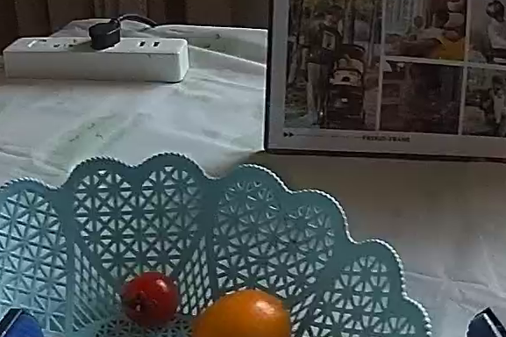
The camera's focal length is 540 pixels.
<question>Judging by the image, how wide do you think the red tomato seen at (151, 297) is (cm)? Return JSON.</question>
<answer>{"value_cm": 2.6}</answer>
<question>How far away does the family photo board sit from the point where this was shot (cm)? Return JSON.</question>
<answer>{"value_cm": 37.0}</answer>
<question>Does the red tomato seen at (151, 297) or the white power strip sit farther from the camera? Return JSON.</question>
<answer>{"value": "white power strip"}</answer>
